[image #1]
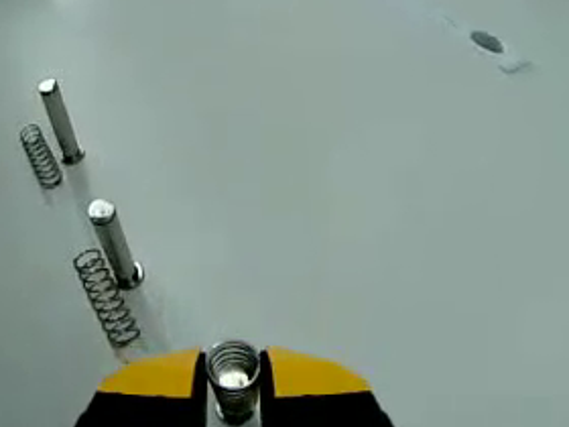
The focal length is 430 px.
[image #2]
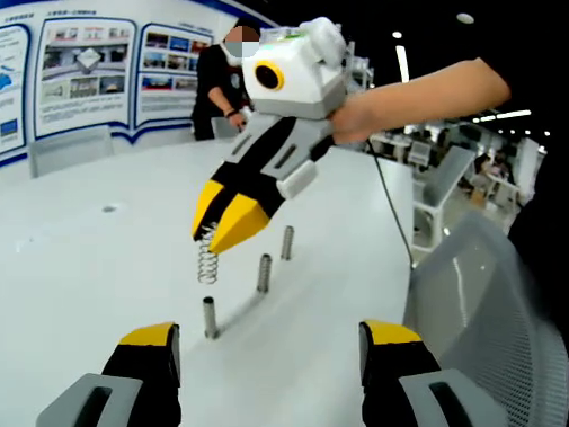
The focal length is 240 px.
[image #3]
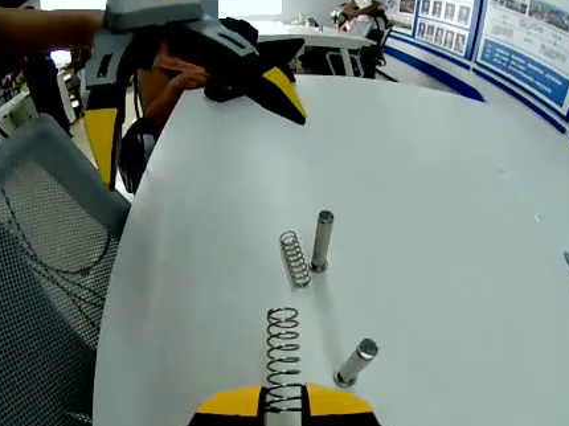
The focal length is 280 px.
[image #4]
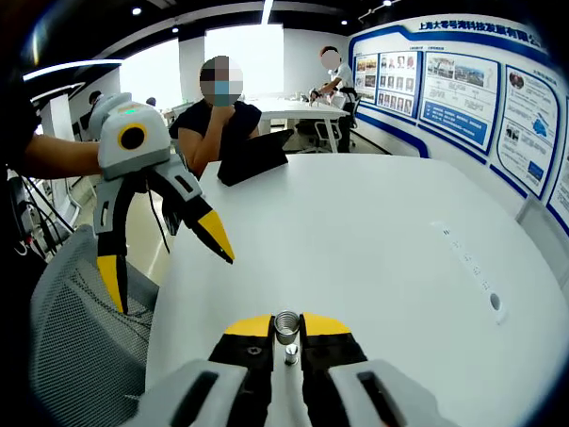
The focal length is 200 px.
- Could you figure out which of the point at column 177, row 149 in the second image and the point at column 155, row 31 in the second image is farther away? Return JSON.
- {"estimate": "point at column 155, row 31 in the second image"}
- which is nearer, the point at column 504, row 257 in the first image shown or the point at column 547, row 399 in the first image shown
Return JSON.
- {"estimate": "point at column 547, row 399 in the first image shown"}
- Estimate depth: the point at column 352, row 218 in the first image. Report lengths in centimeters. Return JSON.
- {"estimate_cm": 24.3}
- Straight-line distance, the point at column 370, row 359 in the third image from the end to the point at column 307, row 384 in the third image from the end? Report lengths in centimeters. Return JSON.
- {"estimate_cm": 16.4}
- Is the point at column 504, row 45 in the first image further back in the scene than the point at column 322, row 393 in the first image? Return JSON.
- {"estimate": true}
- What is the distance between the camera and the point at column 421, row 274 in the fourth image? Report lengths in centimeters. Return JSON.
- {"estimate_cm": 27.1}
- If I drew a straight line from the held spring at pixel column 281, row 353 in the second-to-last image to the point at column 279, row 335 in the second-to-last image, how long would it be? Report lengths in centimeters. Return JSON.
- {"estimate_cm": 1.5}
